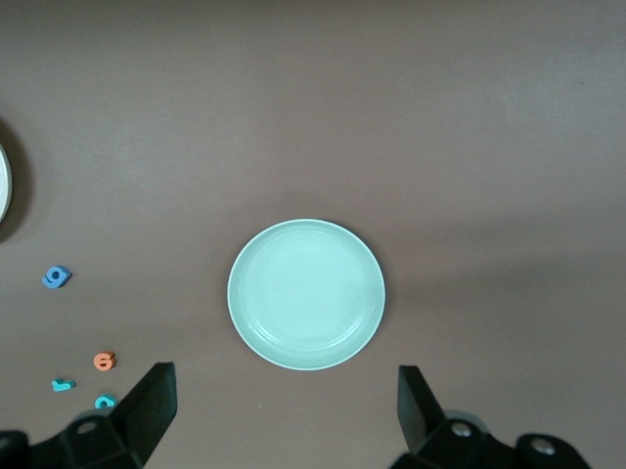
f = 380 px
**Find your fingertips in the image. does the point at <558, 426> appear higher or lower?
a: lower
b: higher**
a

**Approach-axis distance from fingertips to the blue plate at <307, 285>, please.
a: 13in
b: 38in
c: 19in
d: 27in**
a

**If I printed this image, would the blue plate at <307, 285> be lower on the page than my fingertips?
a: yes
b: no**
b

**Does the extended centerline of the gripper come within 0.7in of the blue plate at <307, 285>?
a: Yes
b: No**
b

